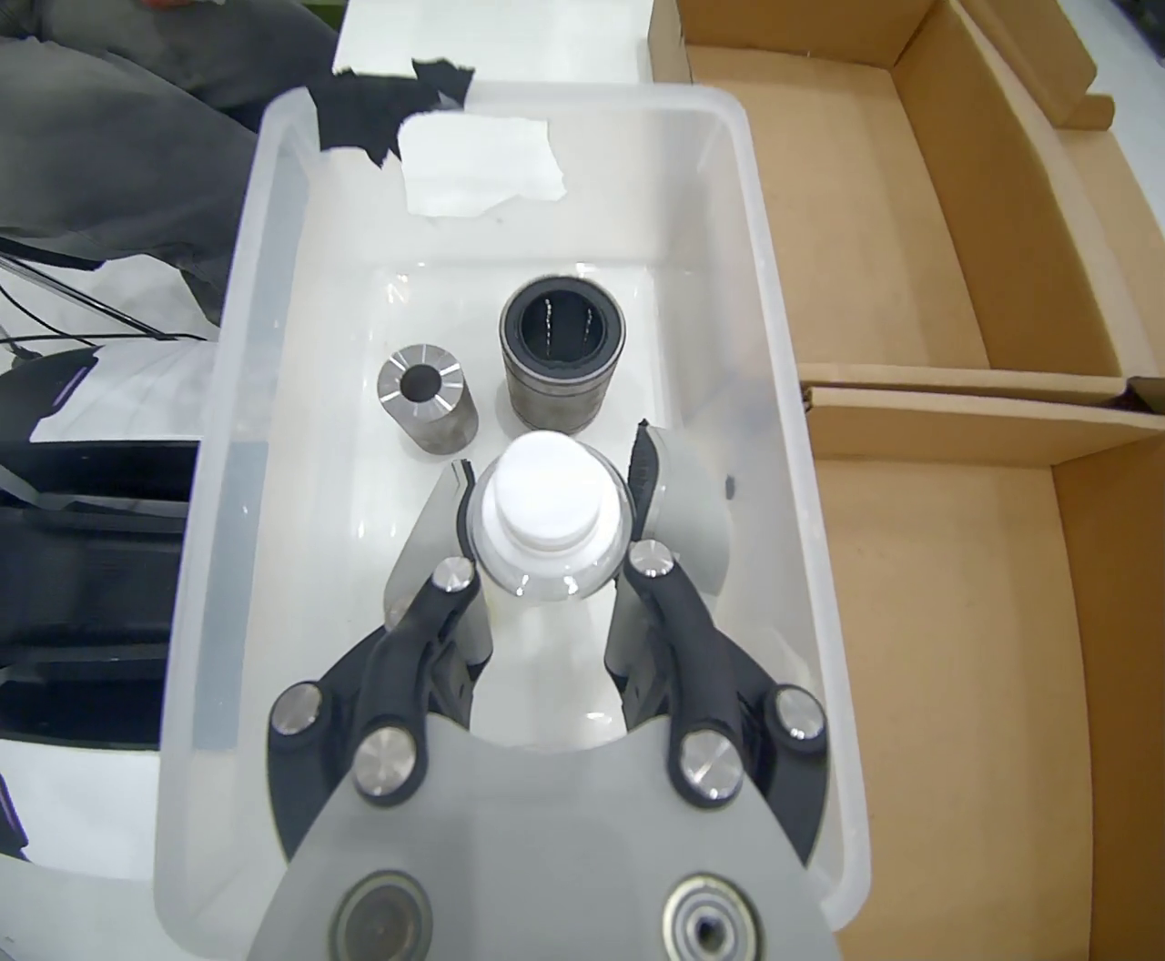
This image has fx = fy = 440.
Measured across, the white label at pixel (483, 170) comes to 4.4cm.
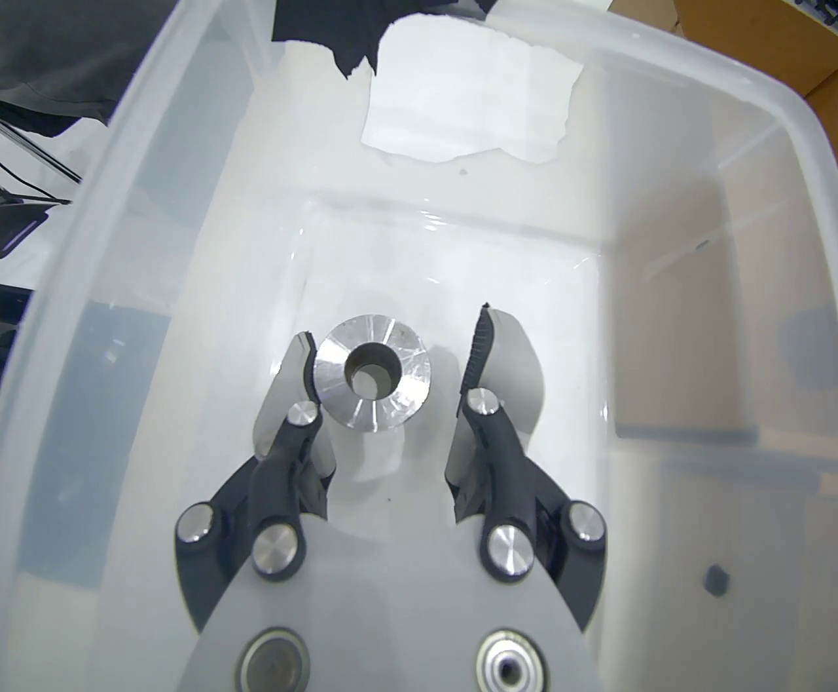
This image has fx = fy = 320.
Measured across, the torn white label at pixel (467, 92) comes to 4.7cm.
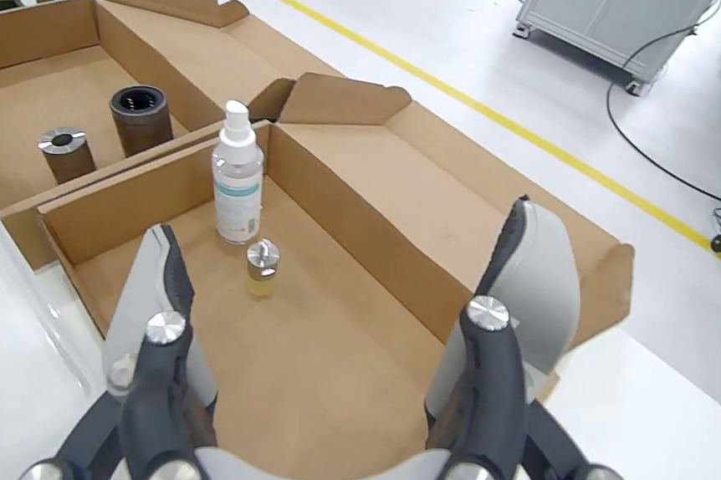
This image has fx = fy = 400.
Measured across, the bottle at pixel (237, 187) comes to 3.9cm.
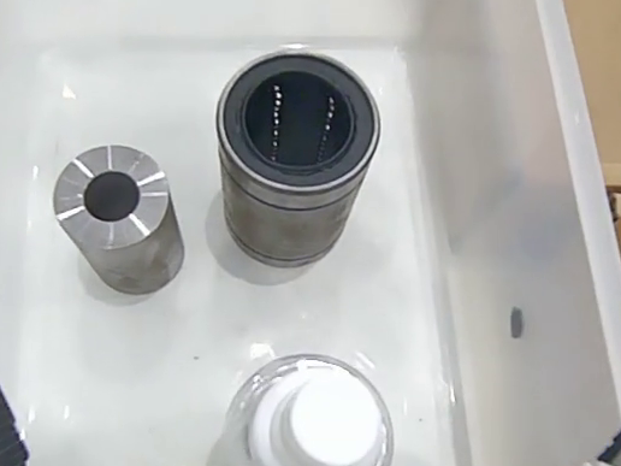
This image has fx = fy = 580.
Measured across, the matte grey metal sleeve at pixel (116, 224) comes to 3.6cm.
